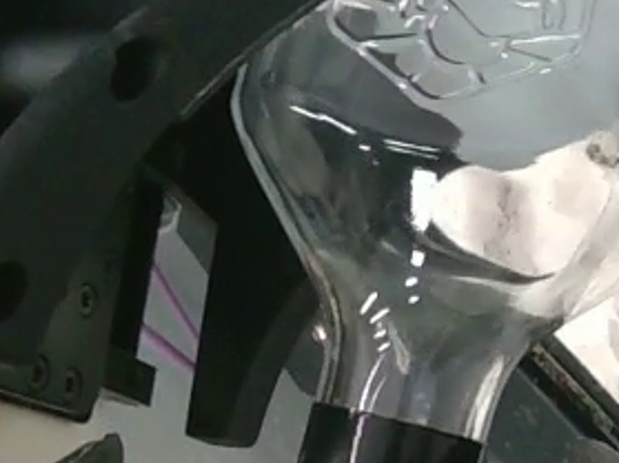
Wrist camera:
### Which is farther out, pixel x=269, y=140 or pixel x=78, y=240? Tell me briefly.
Probably pixel x=269, y=140.

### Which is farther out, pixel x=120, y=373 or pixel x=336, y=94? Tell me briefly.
Probably pixel x=120, y=373.

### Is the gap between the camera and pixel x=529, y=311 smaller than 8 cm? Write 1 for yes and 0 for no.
0

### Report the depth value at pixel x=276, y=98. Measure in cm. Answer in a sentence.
I'd say 14.1 cm.

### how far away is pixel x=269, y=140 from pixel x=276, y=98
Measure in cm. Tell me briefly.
Close to 0.7 cm.

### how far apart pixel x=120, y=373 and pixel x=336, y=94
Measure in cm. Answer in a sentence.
They're about 7.6 cm apart.

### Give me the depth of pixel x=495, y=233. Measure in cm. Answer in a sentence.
That's 13.4 cm.

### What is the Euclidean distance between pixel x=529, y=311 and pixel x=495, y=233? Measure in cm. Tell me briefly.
About 1.3 cm, straight-line.

